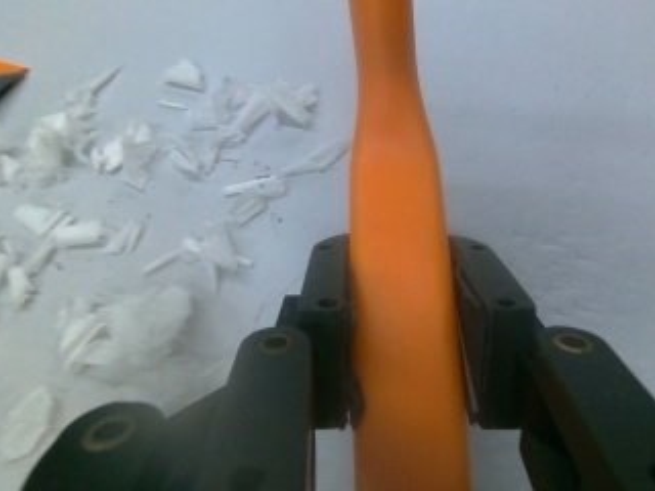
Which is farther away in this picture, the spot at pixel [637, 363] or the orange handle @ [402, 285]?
The spot at pixel [637, 363], by depth.
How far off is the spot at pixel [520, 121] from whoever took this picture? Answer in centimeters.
19.4 cm, roughly.
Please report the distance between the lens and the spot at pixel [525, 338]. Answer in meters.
The camera is 0.072 m from the spot at pixel [525, 338].
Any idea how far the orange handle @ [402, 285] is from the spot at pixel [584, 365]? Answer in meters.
About 0.035 m apart.
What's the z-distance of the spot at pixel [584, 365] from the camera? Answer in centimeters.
About 6.1 cm from the camera.
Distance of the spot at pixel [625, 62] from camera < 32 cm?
Yes.
